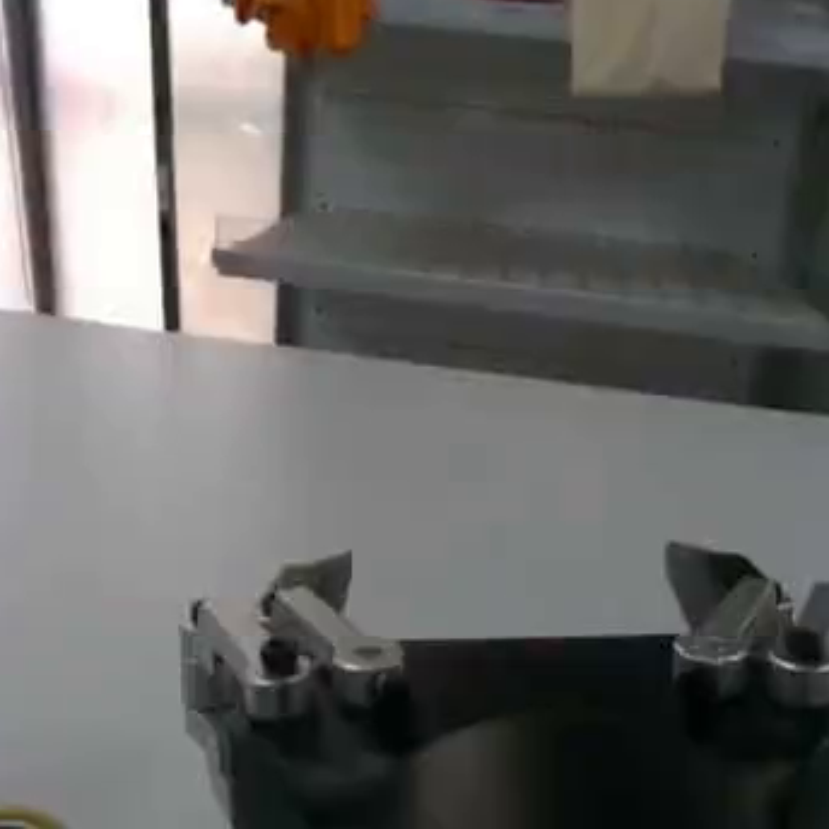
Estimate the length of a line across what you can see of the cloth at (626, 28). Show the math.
Real size ≈ 19.2 cm
Edges: (572, 28), (726, 28)
Apparent size = 726 - 572 = 154 px
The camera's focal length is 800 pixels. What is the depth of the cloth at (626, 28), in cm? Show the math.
Depth = focal length × real size / apparent size = 800 × 19.2 / 154 = 99.7 cm
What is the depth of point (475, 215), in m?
1.474
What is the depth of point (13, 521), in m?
0.360
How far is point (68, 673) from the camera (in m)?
0.277
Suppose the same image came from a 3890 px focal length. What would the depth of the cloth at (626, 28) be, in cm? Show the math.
Depth = focal length × real size / apparent size = 3890 × 19.2 / 154 = 485.0 cm
